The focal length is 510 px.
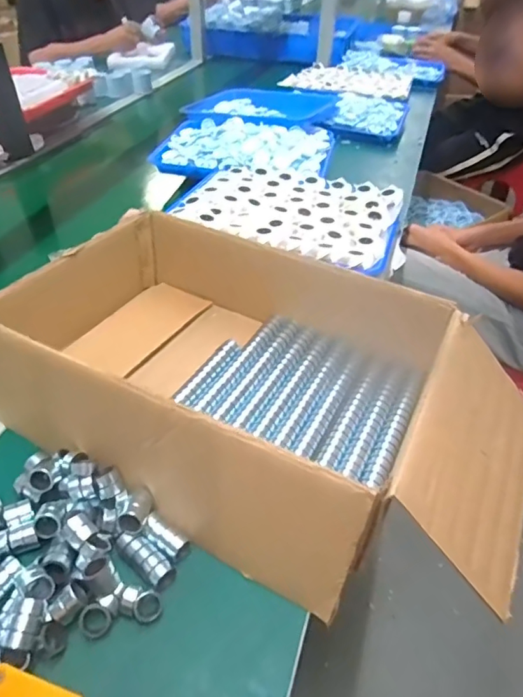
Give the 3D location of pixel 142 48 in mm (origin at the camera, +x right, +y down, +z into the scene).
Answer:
(-414, -1044, 1771)

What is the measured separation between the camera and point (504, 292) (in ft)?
3.185

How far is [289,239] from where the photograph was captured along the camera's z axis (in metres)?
0.701

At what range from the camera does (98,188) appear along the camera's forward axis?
1350 mm

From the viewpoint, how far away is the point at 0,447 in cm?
49.0

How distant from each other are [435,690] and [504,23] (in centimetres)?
125.0

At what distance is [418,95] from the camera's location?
58.81 inches

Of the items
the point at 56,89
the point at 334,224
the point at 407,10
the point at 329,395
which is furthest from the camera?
the point at 407,10

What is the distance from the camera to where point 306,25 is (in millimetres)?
1807

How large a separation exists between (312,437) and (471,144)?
1.800 metres

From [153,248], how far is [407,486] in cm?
47.1

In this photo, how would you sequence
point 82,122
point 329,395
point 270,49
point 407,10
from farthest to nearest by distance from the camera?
1. point 407,10
2. point 270,49
3. point 82,122
4. point 329,395

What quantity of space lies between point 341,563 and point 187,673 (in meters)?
0.138

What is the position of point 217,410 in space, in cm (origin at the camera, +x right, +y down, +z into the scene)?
(-4.5, 6.4, 52.4)

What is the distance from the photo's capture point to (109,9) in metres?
1.857

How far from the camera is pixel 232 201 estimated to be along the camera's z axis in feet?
2.550

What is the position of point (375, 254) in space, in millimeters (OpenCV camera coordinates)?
(156, -128, 697)

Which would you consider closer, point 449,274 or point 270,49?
point 449,274

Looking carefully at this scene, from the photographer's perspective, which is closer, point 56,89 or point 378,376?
point 378,376

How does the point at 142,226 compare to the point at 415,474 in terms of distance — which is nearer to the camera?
the point at 415,474

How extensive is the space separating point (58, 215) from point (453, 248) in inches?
35.54

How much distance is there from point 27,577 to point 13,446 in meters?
0.151

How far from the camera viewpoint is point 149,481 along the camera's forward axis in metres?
0.444
